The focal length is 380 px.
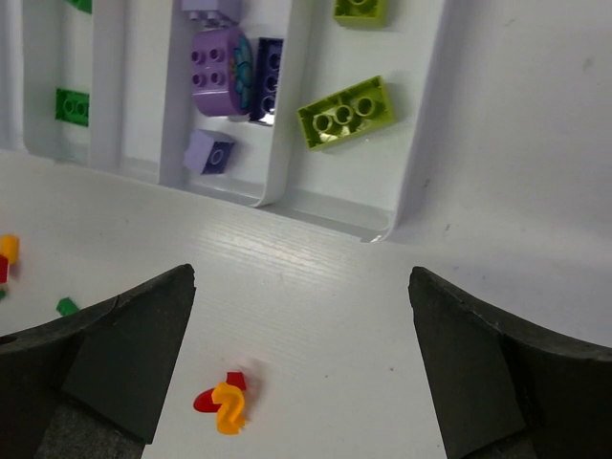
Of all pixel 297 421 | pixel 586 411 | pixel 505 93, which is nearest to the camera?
pixel 586 411

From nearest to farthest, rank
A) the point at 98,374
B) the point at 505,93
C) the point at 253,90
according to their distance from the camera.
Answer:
the point at 98,374, the point at 505,93, the point at 253,90

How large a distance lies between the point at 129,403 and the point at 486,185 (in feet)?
0.80

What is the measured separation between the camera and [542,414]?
0.06 m

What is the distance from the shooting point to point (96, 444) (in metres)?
0.09

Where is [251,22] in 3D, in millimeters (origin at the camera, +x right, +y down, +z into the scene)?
(-49, -162, 295)

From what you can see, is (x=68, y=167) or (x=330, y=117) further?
(x=68, y=167)

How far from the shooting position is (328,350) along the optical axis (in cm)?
32.3

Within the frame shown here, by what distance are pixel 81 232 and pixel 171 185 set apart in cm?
15.9

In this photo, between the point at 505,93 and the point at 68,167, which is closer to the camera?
the point at 505,93

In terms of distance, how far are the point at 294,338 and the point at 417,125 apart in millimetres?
205

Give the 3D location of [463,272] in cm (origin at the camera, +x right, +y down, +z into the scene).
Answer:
(11.0, 3.3, 27.4)

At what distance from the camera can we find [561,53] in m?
0.23

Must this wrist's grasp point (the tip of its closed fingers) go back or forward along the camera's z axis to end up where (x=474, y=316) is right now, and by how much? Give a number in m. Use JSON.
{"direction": "back", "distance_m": 0.057}

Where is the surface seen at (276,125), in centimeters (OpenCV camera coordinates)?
(-2.6, -7.2, 26.7)

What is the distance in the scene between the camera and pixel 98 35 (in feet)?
1.04

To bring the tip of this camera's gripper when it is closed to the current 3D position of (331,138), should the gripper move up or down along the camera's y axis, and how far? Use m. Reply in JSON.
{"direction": "up", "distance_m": 0.084}

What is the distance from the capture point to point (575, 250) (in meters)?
0.25

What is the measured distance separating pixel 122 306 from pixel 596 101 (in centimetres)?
27.9

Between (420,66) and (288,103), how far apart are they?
0.315 feet

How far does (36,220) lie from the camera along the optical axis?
427mm

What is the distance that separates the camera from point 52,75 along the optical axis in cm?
36.4

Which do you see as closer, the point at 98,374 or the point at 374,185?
the point at 98,374

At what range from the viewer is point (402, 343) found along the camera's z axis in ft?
0.98

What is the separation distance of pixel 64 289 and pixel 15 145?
17.0 centimetres

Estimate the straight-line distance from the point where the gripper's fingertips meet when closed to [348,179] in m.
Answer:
0.15

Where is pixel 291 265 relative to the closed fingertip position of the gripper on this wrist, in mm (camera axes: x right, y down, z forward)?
(-14, 14, 173)
